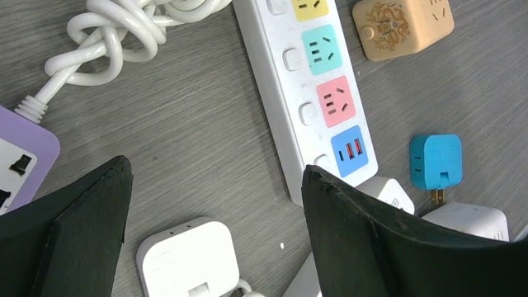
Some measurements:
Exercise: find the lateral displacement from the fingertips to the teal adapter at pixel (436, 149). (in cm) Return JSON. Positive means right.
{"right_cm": 22.0}
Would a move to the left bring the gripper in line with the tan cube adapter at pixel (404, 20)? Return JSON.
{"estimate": false}
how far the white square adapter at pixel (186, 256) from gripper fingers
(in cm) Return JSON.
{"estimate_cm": 11.2}
